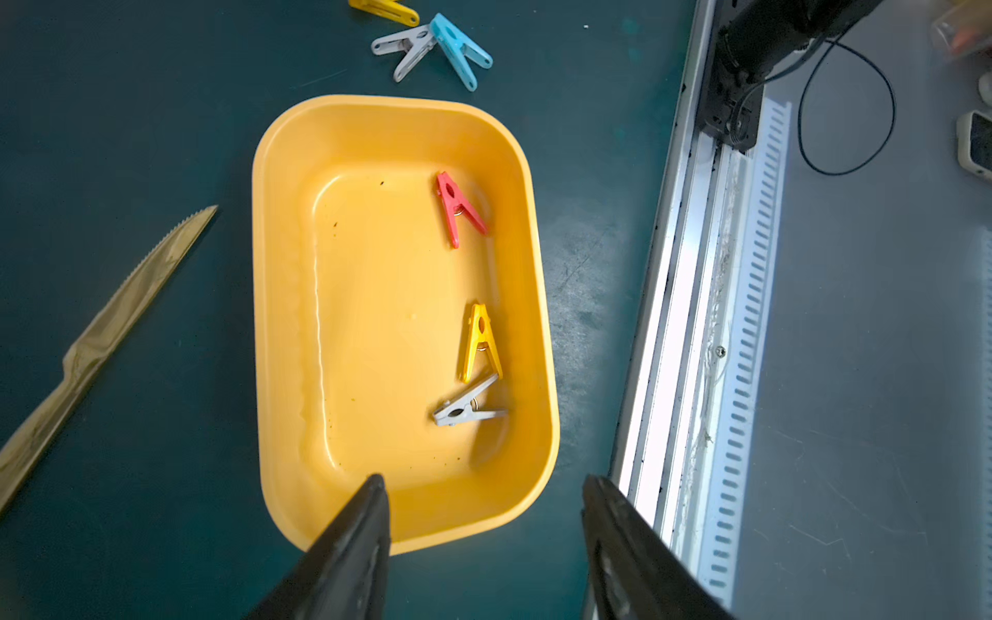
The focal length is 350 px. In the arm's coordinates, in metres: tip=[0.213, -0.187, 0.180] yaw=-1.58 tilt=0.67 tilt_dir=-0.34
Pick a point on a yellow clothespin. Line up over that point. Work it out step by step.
Yellow clothespin: at (480, 328)
Where the gripper would land: (435, 415)
Error right in the image ≈ 0.034 m
Error up in the image ≈ 0.060 m
Image right, in the arm's axes = (cos(yaw), sin(yaw)) = (cos(-1.58), sin(-1.58)) = (-0.009, -1.000)
Image up, in the arm's axes = (-sin(yaw), cos(yaw)) = (1.000, -0.009)
Move = error right × image right + error up × image up = 0.034 × (-0.009, -1.000) + 0.060 × (1.000, -0.009) = (0.060, -0.035) m
Target = tip + move = (0.213, -0.187) + (0.060, -0.035) = (0.273, -0.222) m
Length of the move = √(0.060² + (-0.035)²) = 0.069 m
Lined up before moving (within 0.02 m)? 0.069 ≥ 0.02, so no
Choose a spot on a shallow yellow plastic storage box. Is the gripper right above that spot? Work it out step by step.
Shallow yellow plastic storage box: at (367, 289)
Where the gripper would land: (435, 415)
Error right in the image ≈ -0.051 m
Error up in the image ≈ 0.085 m
Image right, in the arm's axes = (cos(yaw), sin(yaw)) = (cos(-1.58), sin(-1.58)) = (-0.009, -1.000)
Image up, in the arm's axes = (-sin(yaw), cos(yaw)) = (1.000, -0.009)
Move = error right × image right + error up × image up = -0.051 × (-0.009, -1.000) + 0.085 × (1.000, -0.009) = (0.085, 0.050) m
Target = tip + move = (0.213, -0.187) + (0.085, 0.050) = (0.298, -0.137) m
Length of the move = √(0.085² + 0.050²) = 0.099 m
Lined up (within 0.02 m)? 0.099 ≥ 0.02, so no
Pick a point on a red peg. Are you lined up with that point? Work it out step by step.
Red peg: at (456, 203)
Where the gripper would land: (435, 415)
Error right in the image ≈ 0.012 m
Error up in the image ≈ 0.150 m
Image right, in the arm's axes = (cos(yaw), sin(yaw)) = (cos(-1.58), sin(-1.58)) = (-0.009, -1.000)
Image up, in the arm's axes = (-sin(yaw), cos(yaw)) = (1.000, -0.009)
Move = error right × image right + error up × image up = 0.012 × (-0.009, -1.000) + 0.150 × (1.000, -0.009) = (0.150, -0.013) m
Target = tip + move = (0.213, -0.187) + (0.150, -0.013) = (0.363, -0.200) m
Length of the move = √(0.150² + (-0.013)²) = 0.151 m
Lined up (within 0.02 m)? 0.151 ≥ 0.02, so no
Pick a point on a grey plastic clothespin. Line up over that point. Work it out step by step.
Grey plastic clothespin: at (415, 42)
Where the gripper would land: (435, 415)
Error right in the image ≈ -0.024 m
Error up in the image ≈ 0.274 m
Image right, in the arm's axes = (cos(yaw), sin(yaw)) = (cos(-1.58), sin(-1.58)) = (-0.009, -1.000)
Image up, in the arm's axes = (-sin(yaw), cos(yaw)) = (1.000, -0.009)
Move = error right × image right + error up × image up = -0.024 × (-0.009, -1.000) + 0.274 × (1.000, -0.009) = (0.274, 0.022) m
Target = tip + move = (0.213, -0.187) + (0.274, 0.022) = (0.487, -0.165) m
Length of the move = √(0.274² + 0.022²) = 0.275 m
Lined up before moving (within 0.02 m)? 0.275 ≥ 0.02, so no
